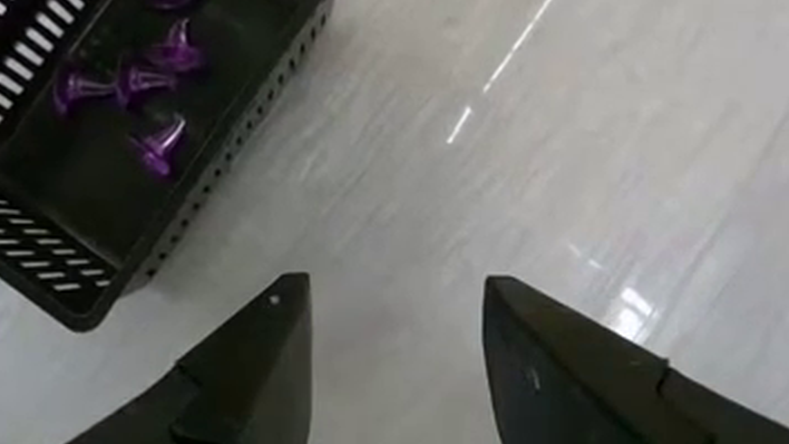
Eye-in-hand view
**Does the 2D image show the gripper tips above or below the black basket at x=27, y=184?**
below

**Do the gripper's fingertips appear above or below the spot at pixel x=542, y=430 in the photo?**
above

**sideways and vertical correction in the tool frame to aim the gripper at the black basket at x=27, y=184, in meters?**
0.129 m left, 0.041 m down

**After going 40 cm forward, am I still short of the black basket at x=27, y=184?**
no

